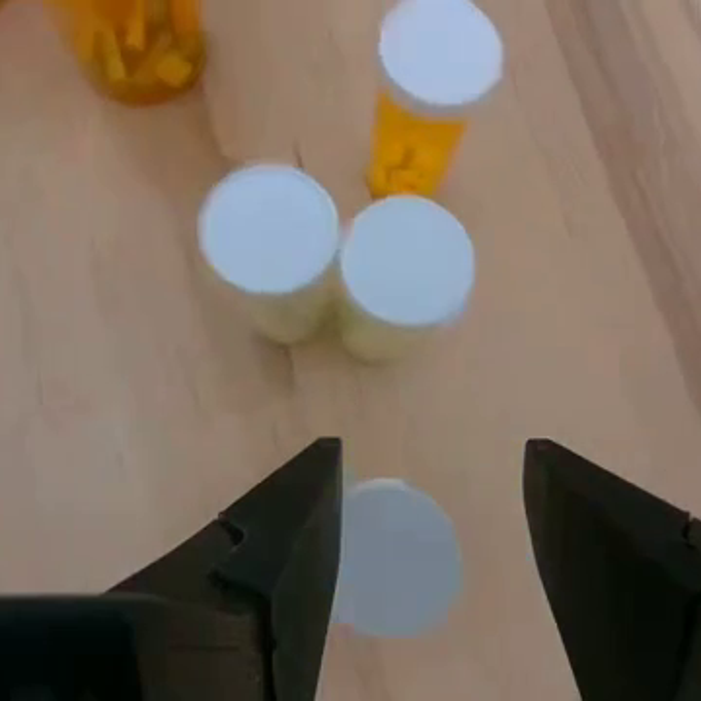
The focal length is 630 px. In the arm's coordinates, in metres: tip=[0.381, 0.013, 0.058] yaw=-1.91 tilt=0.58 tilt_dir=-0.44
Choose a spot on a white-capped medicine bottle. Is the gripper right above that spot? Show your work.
White-capped medicine bottle: pixel (396, 557)
Spot straight below the gripper: (403, 472)
Error right in the image ≈ -0.008 m
Error up in the image ≈ -0.017 m
Image right, in the arm's axes = (cos(yaw), sin(yaw)) = (cos(-1.91), sin(-1.91)) = (-0.333, -0.943)
Image up, in the arm's axes = (-sin(yaw), cos(yaw)) = (0.943, -0.333)
Move = error right × image right + error up × image up = -0.008 × (-0.333, -0.943) + (-0.017) × (0.943, -0.333) = (-0.013, 0.013) m
New position = tip + move = (0.381, 0.013) + (-0.013, 0.013) = (0.368, 0.026) m
Length of the move = √((-0.013)² + 0.013²) = 0.018 m
Lined up (within 0.02 m)? 0.018 < 0.02, so yes
